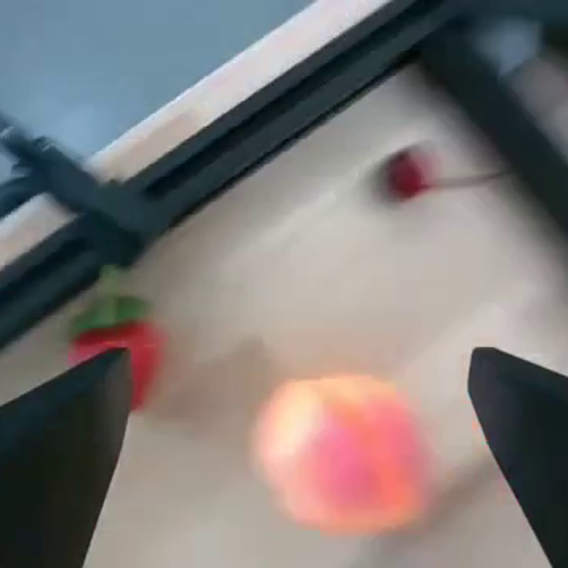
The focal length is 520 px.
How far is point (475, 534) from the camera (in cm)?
19.0
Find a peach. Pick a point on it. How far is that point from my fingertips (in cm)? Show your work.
Where the fingertips would meet: at (317, 371), depth ≈ 10.9 cm
Peach: at (341, 450), depth ≈ 15.3 cm
Forward = object depth - fingertip depth = 15.3 - 10.9 = 4.4 cm
Right of the fingertips ≈ 1.1 cm
Down from the fingertips ≈ 3.1 cm
Distance = sqrt(forward^2 + right^2 + down^2) = sqrt(4.4^2 + 1.1^2 + 3.1^2) = 5.5 cm
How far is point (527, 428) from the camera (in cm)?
8.9
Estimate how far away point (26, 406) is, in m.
0.077
